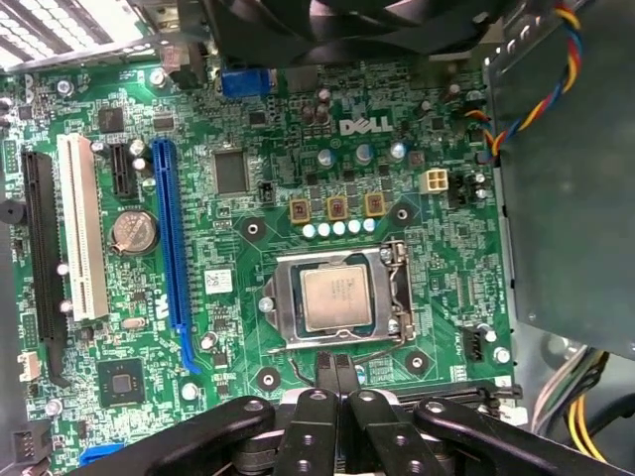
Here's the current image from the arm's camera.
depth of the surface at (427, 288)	19.9 centimeters
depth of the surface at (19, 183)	19.1 centimeters
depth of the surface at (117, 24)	16.2 centimeters
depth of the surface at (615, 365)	21.3 centimeters
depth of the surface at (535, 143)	17.9 centimeters
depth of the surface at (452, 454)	10.0 centimeters
